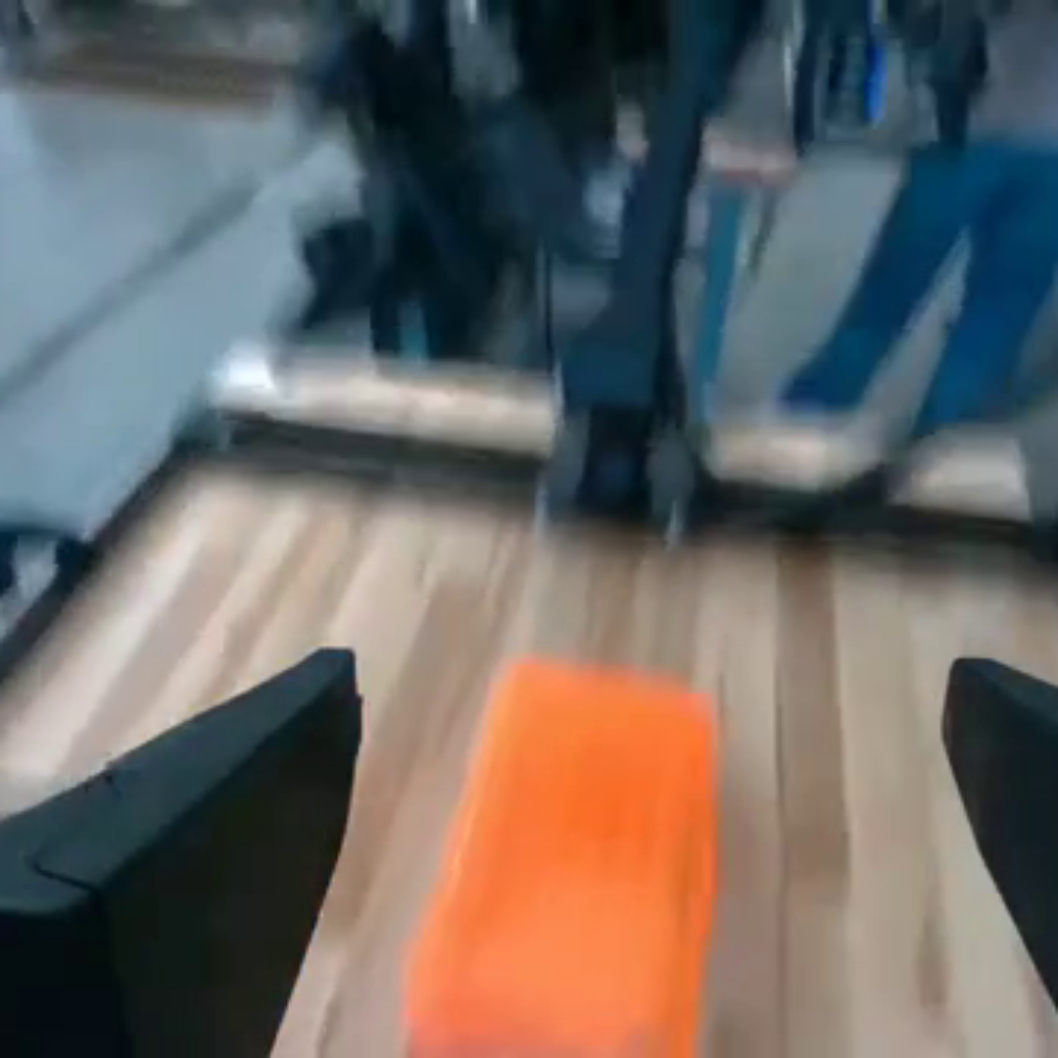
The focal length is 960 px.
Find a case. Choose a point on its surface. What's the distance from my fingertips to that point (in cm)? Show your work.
Where the fingertips would meet: pixel (676, 704), depth ~ 11.0 cm
Case: pixel (577, 847), depth ~ 47.7 cm
Ahead = object depth - fingertip depth = 47.7 - 11.0 = 36.7 cm
Right of the fingertips ~ -1.6 cm
Down from the fingertips ~ 13.6 cm
Straight-line distance = sqrt(ahead**2 + right**2 + down**2) = sqrt(36.7**2 + (-1.6)**2 + 13.6**2) = 39.2 cm
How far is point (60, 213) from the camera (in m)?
3.406
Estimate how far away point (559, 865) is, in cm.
46.9
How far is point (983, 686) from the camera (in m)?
0.100
